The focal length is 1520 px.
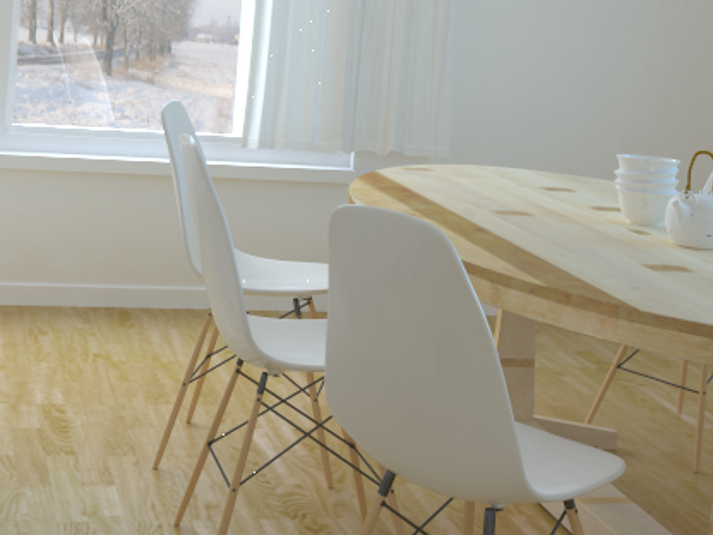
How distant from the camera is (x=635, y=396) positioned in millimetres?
4940

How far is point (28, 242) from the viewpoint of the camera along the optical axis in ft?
18.0

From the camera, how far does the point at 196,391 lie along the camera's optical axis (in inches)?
167

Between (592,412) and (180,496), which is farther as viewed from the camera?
(592,412)

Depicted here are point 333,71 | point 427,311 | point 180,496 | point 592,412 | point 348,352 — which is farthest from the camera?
point 333,71

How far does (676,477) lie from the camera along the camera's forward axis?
4.16 m

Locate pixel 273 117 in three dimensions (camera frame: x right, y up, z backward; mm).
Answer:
(-304, 547, -5531)

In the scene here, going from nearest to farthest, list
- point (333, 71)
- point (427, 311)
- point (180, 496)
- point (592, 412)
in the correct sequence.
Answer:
point (427, 311)
point (180, 496)
point (592, 412)
point (333, 71)

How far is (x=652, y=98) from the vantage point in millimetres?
5987

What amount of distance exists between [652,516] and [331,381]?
1516 millimetres

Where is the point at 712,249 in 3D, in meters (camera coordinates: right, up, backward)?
(0.77, 0.04, -3.31)

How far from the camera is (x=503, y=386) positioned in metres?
2.30

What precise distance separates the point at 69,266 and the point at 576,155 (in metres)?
1.99

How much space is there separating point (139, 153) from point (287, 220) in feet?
1.98

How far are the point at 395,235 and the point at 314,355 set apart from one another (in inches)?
39.3

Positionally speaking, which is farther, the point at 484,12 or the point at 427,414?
the point at 484,12

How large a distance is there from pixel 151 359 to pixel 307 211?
1.05 m

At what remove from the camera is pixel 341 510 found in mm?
3701

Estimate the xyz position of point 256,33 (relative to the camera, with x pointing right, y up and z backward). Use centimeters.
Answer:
(-37, 85, -550)

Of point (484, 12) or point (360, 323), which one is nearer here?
point (360, 323)

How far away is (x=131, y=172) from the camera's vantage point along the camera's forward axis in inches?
215

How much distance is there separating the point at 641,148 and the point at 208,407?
2.38 metres

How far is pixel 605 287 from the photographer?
9.16 feet
